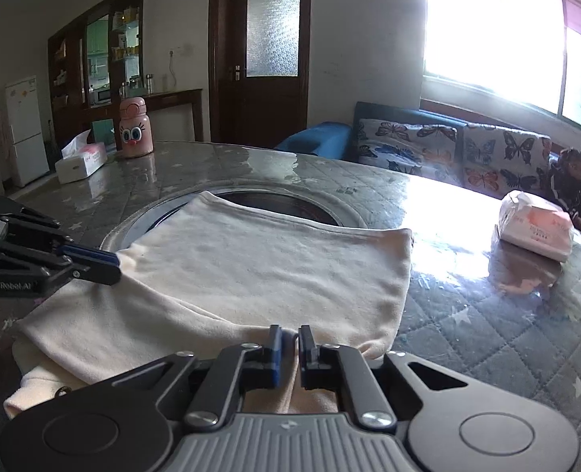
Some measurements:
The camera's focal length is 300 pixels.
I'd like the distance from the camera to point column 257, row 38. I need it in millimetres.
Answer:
2168 millimetres.
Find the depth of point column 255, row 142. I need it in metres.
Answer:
2.445 metres.
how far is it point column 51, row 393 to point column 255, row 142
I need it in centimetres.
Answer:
249.2 centimetres.
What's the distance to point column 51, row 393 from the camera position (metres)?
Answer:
0.123 metres.
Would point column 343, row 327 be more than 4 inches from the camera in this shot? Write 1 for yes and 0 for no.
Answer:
1
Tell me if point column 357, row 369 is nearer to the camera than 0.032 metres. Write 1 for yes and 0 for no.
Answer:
0
